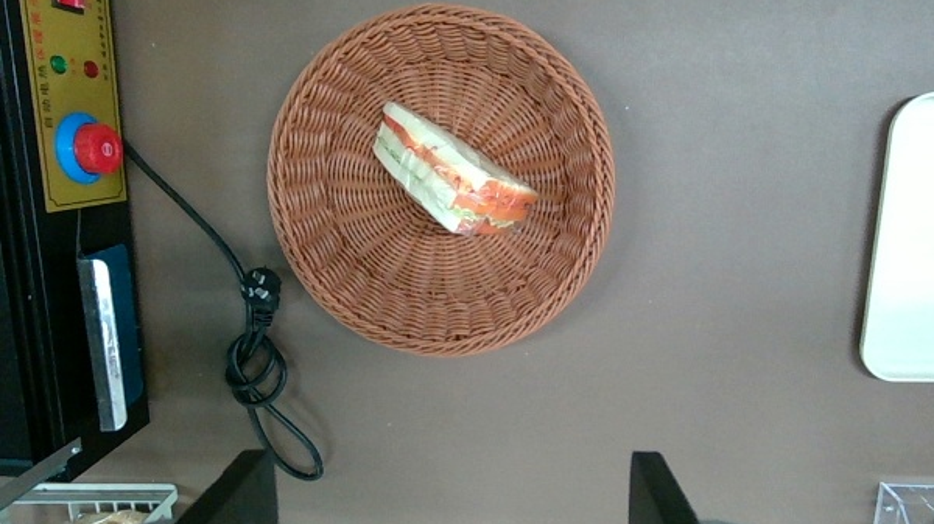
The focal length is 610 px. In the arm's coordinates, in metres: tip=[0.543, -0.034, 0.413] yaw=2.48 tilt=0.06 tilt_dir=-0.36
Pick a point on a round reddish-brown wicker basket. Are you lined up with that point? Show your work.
Round reddish-brown wicker basket: at (335, 275)
Spot straight below the gripper: (511, 245)
Offset right in the image ≈ -0.158 m
Offset up in the image ≈ -0.024 m
Image right, in the arm's axes = (cos(yaw), sin(yaw)) = (cos(2.48), sin(2.48)) = (-0.789, 0.614)
Image up, in the arm's axes = (-sin(yaw), cos(yaw)) = (-0.614, -0.789)
Move = offset right · image right + offset up · image up = -0.158 · (-0.789, 0.614) + (-0.024) · (-0.614, -0.789) = (0.139, -0.078) m
Target = tip + move = (0.543, -0.034) + (0.139, -0.078) = (0.682, -0.112) m
Distance to move = √(0.139² + (-0.078)²) = 0.159 m
Lined up (within 0.02 m)? 0.159 ≥ 0.02, so no
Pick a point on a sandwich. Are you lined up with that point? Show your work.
Sandwich: at (452, 174)
Spot straight below the gripper: (511, 245)
Offset right in the image ≈ -0.039 m
Offset up in the image ≈ 0.068 m
Image right, in the arm's axes = (cos(yaw), sin(yaw)) = (cos(2.48), sin(2.48)) = (-0.789, 0.614)
Image up, in the arm's axes = (-sin(yaw), cos(yaw)) = (-0.614, -0.789)
Move = offset right · image right + offset up · image up = -0.039 · (-0.789, 0.614) + 0.068 · (-0.614, -0.789) = (-0.011, -0.078) m
Target = tip + move = (0.543, -0.034) + (-0.011, -0.078) = (0.532, -0.112) m
Distance to move = √((-0.011)² + (-0.078)²) = 0.079 m
Lined up (within 0.02 m)? 0.079 ≥ 0.02, so no
